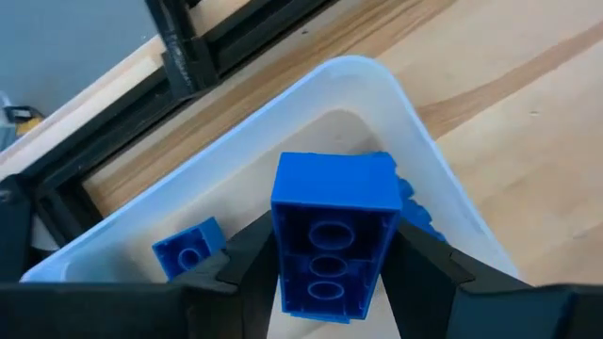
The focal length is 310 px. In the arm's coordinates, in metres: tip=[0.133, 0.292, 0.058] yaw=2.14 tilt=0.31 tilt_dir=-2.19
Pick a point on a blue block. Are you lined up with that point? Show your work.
Blue block: pixel (332, 234)
Where the gripper would land: (331, 225)
Error right in the picture: about 0.001 m
Error up in the picture: about 0.003 m
Picture right, in the arm's axes = (cos(yaw), sin(yaw)) = (cos(2.14), sin(2.14)) = (-0.539, 0.842)
Picture up, in the arm's axes = (-sin(yaw), cos(yaw)) = (-0.842, -0.539)
Move = error right * picture right + error up * picture up = 0.001 * (-0.539, 0.842) + 0.003 * (-0.842, -0.539) = (-0.003, -0.001) m
Goal = tip + move = (0.133, 0.292) + (-0.003, -0.001) = (0.130, 0.291) m
Length of the move = sqrt((-0.003)^2 + (-0.001)^2) = 0.003 m
Lined up (within 0.02 m)? 0.003 < 0.02, so yes
